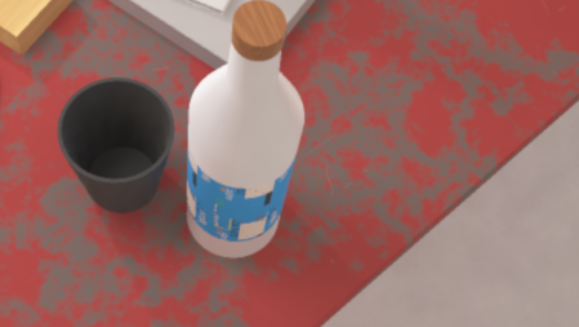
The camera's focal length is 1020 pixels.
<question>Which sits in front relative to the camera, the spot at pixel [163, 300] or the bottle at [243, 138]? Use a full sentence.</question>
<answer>In the depth comparison of the spot at pixel [163, 300] and the bottle at [243, 138], the closer one is the bottle at [243, 138].</answer>
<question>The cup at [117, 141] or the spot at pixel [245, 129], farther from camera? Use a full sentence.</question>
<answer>Of the cup at [117, 141] and the spot at pixel [245, 129], the more remote from the camera is the cup at [117, 141].</answer>
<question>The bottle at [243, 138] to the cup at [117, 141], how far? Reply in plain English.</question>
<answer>Straight-line distance, the bottle at [243, 138] to the cup at [117, 141]: 232 millimetres.</answer>
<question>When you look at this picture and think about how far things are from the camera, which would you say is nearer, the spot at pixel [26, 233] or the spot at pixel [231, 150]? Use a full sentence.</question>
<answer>Between the spot at pixel [26, 233] and the spot at pixel [231, 150], the one closer to the camera is the spot at pixel [231, 150].</answer>
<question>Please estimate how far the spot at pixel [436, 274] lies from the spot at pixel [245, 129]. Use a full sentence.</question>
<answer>A straight line from the spot at pixel [436, 274] to the spot at pixel [245, 129] would be 1247 millimetres long.</answer>
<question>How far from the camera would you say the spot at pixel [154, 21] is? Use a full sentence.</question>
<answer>Seen from the camera, the spot at pixel [154, 21] lies at a depth of 883 millimetres.</answer>
